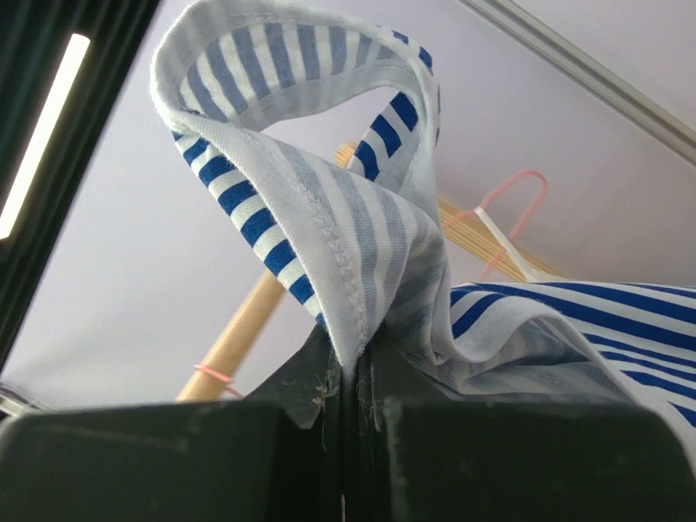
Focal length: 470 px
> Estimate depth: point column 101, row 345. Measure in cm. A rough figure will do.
87 cm
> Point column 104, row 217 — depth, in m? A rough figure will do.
0.80 m
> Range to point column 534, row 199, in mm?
748 mm
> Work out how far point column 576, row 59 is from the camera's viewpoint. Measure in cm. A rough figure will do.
69 cm
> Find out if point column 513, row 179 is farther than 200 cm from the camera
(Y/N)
N
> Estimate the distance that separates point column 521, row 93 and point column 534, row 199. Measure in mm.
166 mm
